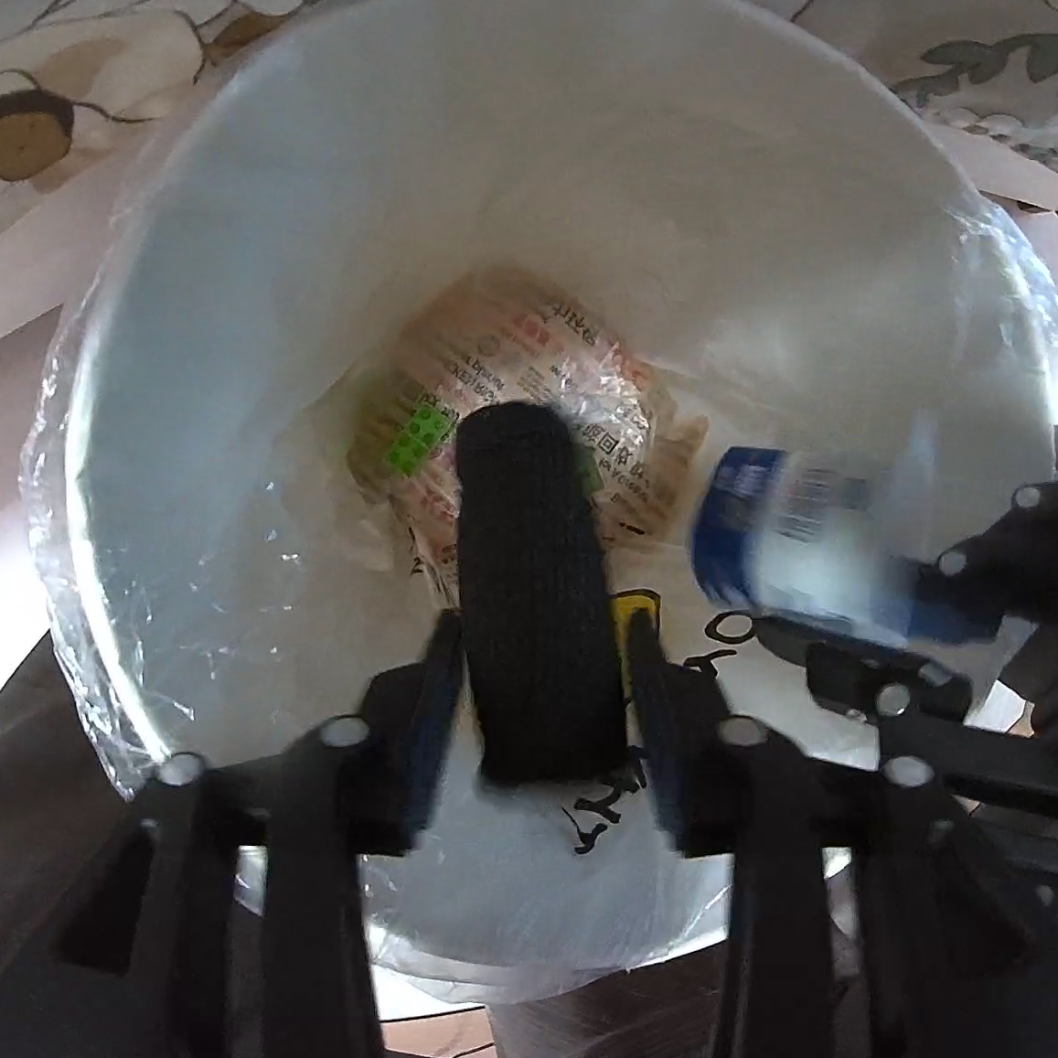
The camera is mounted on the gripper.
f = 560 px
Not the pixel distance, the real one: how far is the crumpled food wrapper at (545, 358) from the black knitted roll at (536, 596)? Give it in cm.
27.8 cm

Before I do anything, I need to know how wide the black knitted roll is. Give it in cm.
2.8 cm

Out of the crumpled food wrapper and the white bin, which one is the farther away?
the crumpled food wrapper

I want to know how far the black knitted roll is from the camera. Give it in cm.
9.6 cm

